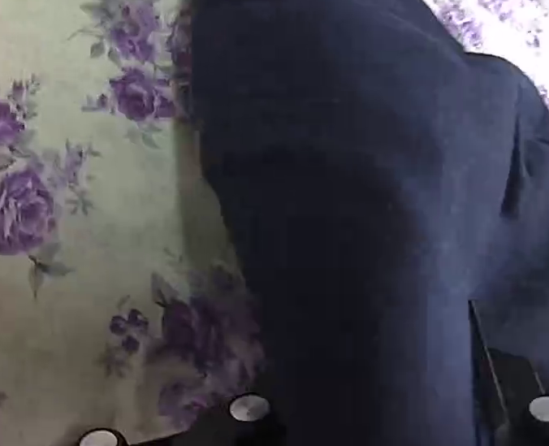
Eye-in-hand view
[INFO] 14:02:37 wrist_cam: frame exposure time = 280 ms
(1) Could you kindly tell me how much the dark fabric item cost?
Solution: I'm sorry, but its price can't be told from the photo.
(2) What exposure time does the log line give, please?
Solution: 280 ms
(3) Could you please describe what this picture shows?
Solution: A dark navy piece of clothing or fabric lies on a pale cloth printed with purple flowers, with dark gripper parts visible along the bottom edge.
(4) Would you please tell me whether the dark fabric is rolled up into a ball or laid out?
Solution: It is laid out over the surface, with a few creases.
(5) depth check: the dark navy pants at (372, 159) beyond the spot at (522, 2)? (Y/N)
Solution: N
